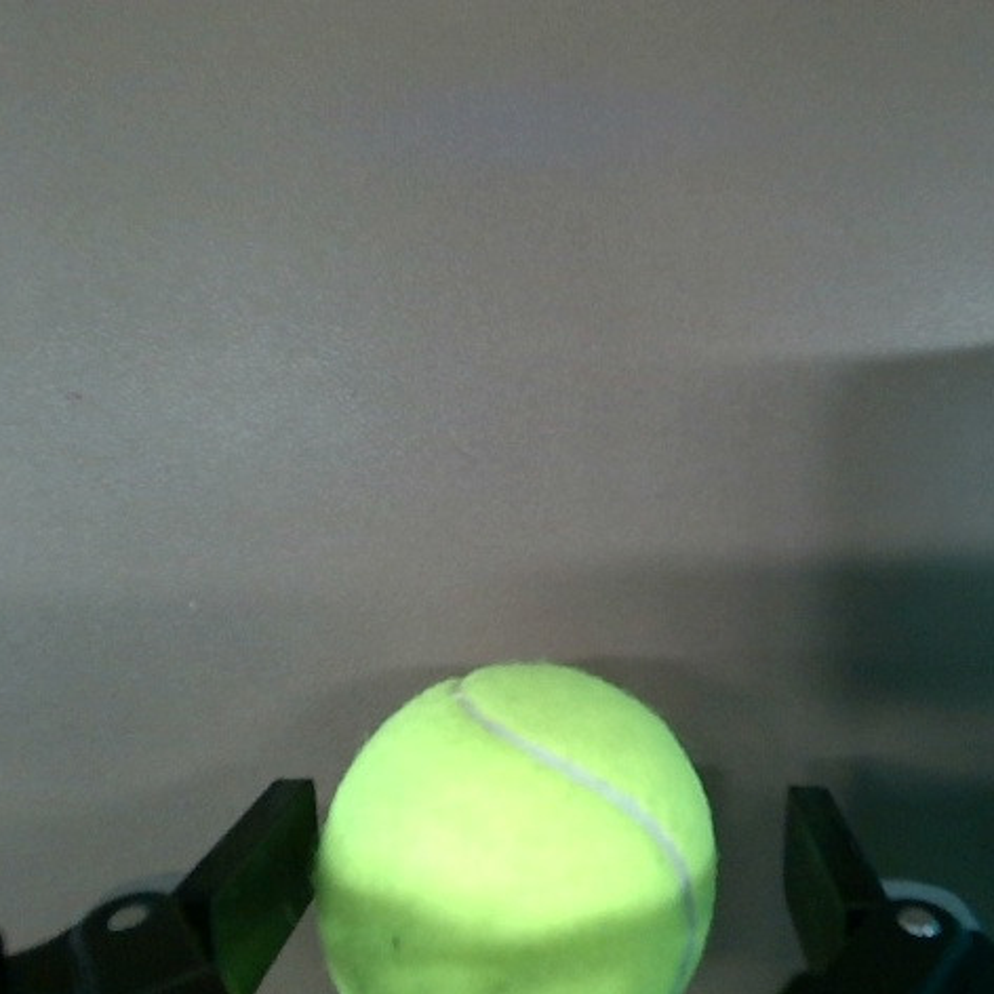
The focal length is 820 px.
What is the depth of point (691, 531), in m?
0.171
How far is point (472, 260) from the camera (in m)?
0.169
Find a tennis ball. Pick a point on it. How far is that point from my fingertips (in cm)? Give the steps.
Where the fingertips would meet: pixel (558, 805), depth ≈ 16.4 cm
Tennis ball: pixel (514, 862), depth ≈ 11.6 cm
Forward = object depth - fingertip depth = 11.6 - 16.4 = -4.8 cm
Right of the fingertips ≈ -0.3 cm
Down from the fingertips ≈ -0.9 cm
Straight-line distance = √(forward² + right² + down²) = √((-4.8)² + (-0.3)² + (-0.9)²) = 4.9 cm
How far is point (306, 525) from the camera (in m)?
0.167
